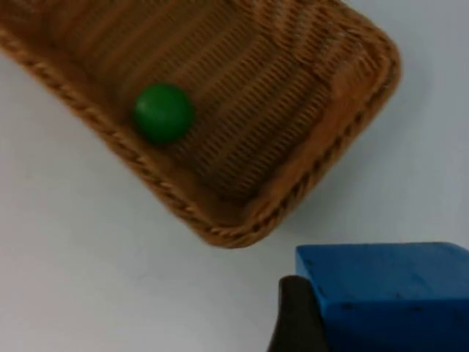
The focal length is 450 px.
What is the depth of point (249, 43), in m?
0.377
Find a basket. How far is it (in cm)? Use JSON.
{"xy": [241, 232], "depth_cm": 28.5}
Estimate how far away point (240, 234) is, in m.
0.285
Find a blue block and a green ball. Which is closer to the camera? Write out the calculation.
Blue block: at (389, 292), depth ≈ 11.3 cm
Green ball: at (163, 112), depth ≈ 32.0 cm
Compare the depths: 11.3 < 32.0
Answer: blue block
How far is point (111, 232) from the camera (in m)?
0.346
